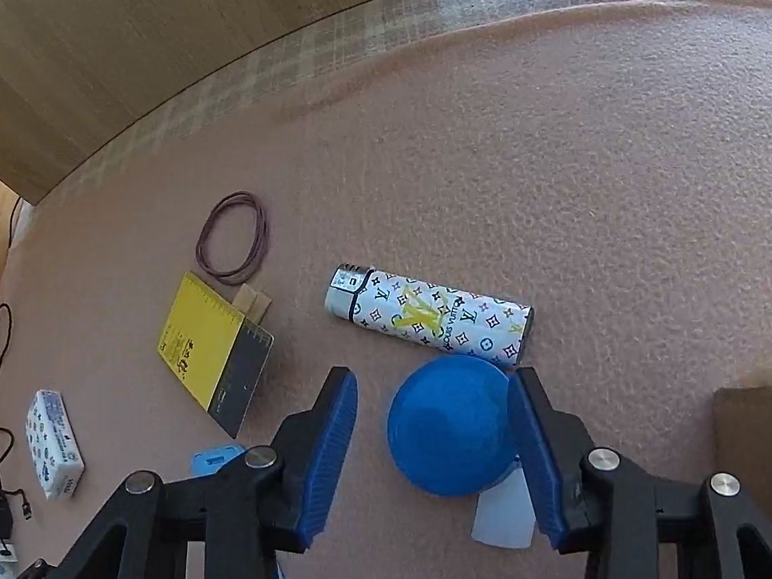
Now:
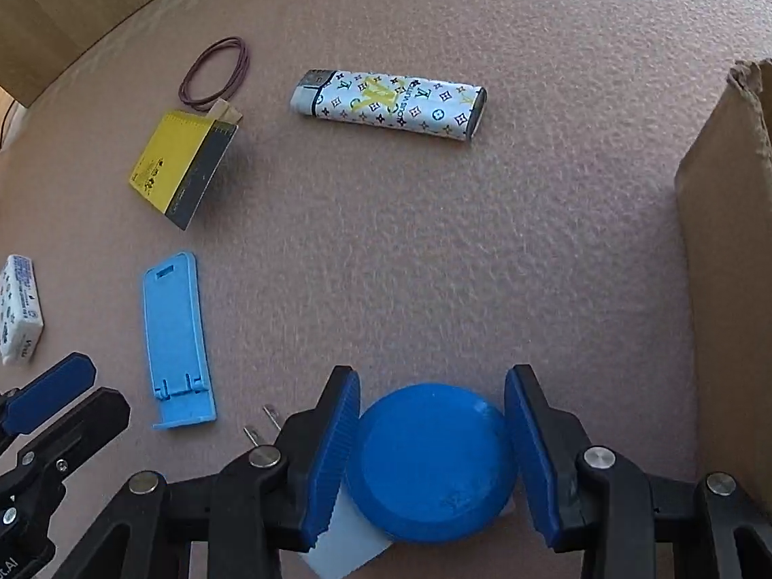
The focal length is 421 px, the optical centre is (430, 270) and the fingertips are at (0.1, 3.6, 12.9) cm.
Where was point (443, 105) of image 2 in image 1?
[491, 333]
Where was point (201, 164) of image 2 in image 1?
[238, 366]
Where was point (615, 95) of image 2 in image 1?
[662, 297]
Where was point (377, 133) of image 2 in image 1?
[421, 348]
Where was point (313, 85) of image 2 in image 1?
[348, 287]
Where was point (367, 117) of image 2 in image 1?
[411, 336]
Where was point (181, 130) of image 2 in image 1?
[208, 311]
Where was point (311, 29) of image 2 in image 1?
[333, 196]
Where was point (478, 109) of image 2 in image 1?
[527, 336]
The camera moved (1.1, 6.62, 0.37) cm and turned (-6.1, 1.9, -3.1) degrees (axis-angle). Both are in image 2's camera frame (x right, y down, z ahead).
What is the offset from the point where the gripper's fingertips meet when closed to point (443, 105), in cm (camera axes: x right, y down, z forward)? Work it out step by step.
In image 1: (491, 333)
Lens distortion: small
Without the rotation = (491, 333) rotated by (6.1, -1.9, 3.1) degrees = (474, 290)
Shift in y = 290 − 105 = 185 px
Pixels from centre = 290 − 270 = 20 px
Depth = (focal length × move down − pixels from centre × move ahead) ÷ shift = (421 × 6.62 − 20 × 0.37) ÷ 185 = (2787.02 − 7.4) ÷ 185 = 2779.62 ÷ 185 = 15.0 cm
Right of the camera ≈ 0.5 cm
Down from the camera ≈ -6.2 cm
From the fingertips = (right, down, depth) − fingertips = (0.5, -6.2, 15.0) − (0.1, 3.6, 12.9) = (0.4, -9.8, 2.1) cm
Between the fingers? no
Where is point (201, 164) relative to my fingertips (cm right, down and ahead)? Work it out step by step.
In image 1: (238, 366)
Lens distortion: too large to triangulate
Depth ≈ 16.0 cm
Right of the camera ≈ -10.0 cm
Down from the camera ≈ -4.6 cm
From the fingertips = (right, down, depth) − fingertips = (-10.0, -4.6, 16.0) − (0.1, 3.6, 12.9) = (-10.1, -8.2, 3.1) cm
Between the fingers? no
